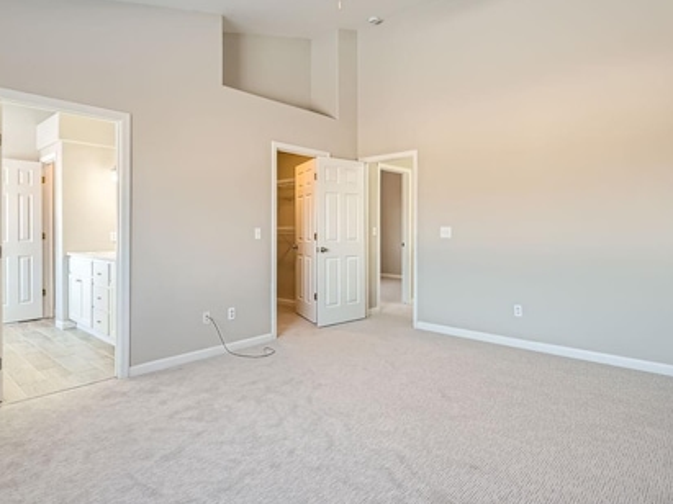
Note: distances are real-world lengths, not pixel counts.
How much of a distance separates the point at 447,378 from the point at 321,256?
2.16 m

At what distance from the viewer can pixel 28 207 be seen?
5.30 meters

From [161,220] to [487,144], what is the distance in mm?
3248

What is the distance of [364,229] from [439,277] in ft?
3.96

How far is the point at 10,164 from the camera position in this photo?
5.15 meters

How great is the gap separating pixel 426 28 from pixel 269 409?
430cm

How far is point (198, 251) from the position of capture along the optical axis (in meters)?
3.83

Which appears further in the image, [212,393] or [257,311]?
[257,311]

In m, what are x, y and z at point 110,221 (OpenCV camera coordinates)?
(-2.89, -0.40, 5.37)

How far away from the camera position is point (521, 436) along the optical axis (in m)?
2.48

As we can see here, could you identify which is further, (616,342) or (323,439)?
(616,342)

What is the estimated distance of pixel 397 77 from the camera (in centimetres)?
498

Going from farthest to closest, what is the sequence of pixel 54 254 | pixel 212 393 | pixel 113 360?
1. pixel 54 254
2. pixel 113 360
3. pixel 212 393

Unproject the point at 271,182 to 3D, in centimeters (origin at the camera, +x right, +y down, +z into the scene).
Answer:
(-69, -74, 436)

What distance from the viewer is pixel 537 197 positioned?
3993 millimetres

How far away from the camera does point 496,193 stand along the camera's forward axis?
427 centimetres

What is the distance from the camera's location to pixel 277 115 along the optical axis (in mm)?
4428

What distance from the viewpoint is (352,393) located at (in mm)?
3093

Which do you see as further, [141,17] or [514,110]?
[514,110]

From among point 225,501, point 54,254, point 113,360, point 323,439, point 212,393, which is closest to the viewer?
point 225,501

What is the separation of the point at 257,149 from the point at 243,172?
310 millimetres

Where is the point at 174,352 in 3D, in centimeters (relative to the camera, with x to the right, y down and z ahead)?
(-141, 86, 369)

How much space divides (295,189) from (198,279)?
8.08 ft
